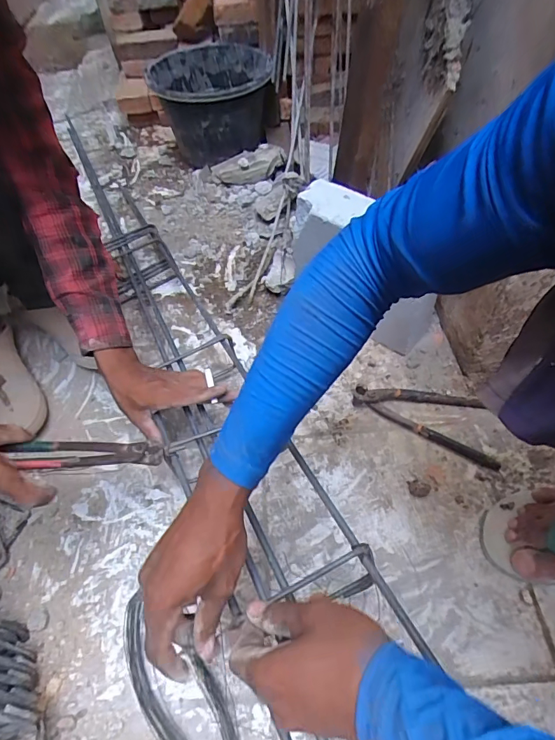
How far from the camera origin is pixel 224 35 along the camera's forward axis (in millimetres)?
1082

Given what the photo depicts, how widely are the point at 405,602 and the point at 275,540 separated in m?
0.167

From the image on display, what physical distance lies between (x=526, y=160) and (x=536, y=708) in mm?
520

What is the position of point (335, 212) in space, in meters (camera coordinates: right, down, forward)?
(0.083, -0.225, 0.631)

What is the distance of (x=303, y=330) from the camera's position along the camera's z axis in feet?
1.170

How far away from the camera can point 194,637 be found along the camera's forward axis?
1.207 ft

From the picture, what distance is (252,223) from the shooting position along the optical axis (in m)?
0.932

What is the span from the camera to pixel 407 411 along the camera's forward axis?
0.658m

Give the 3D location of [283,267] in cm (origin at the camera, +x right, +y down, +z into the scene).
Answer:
(1.1, -18.5, 79.2)

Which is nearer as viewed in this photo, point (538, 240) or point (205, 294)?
point (538, 240)

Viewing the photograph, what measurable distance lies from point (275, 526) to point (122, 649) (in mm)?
220

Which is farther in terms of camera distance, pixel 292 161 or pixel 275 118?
pixel 275 118

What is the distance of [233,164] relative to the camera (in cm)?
98.6

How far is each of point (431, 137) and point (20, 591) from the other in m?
0.786

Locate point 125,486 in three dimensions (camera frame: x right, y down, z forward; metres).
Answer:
(-0.213, 0.164, 0.618)

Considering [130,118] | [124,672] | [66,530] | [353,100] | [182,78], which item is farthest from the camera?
[130,118]

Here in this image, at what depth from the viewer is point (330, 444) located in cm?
63.5

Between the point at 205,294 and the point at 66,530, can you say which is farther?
the point at 205,294

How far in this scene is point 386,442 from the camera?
63.1 centimetres

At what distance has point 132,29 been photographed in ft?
4.082

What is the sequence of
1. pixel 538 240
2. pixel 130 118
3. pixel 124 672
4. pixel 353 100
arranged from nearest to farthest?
pixel 538 240
pixel 124 672
pixel 353 100
pixel 130 118

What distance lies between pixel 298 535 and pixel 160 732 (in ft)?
0.804

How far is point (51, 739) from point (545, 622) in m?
0.537
